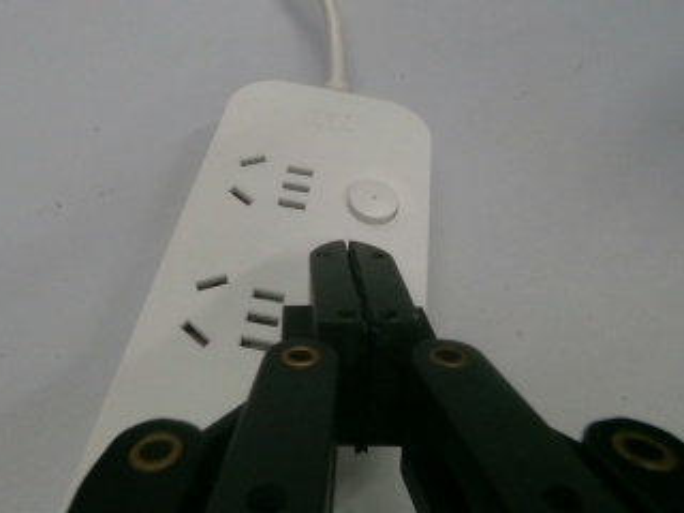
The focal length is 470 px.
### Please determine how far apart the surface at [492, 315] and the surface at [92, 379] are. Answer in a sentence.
Taking depth into account, the surface at [492, 315] and the surface at [92, 379] are 12.2 cm apart.

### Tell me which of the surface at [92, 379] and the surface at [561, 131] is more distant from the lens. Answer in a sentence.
Of the pair the surface at [92, 379] and the surface at [561, 131], the one farther out is the surface at [561, 131].

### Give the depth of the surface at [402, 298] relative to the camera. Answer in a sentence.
The range from the camera to the surface at [402, 298] is 8.3 cm.

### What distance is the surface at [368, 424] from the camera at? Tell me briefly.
The surface at [368, 424] is at a depth of 7.7 cm.

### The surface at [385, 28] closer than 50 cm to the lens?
Yes.

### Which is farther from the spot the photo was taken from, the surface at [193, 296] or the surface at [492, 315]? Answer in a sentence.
Between the surface at [492, 315] and the surface at [193, 296], the one that lies farther from the camera is the surface at [492, 315].

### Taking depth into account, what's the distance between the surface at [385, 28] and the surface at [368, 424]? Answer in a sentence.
The vector from the surface at [385, 28] to the surface at [368, 424] has a length of 20.9 cm.

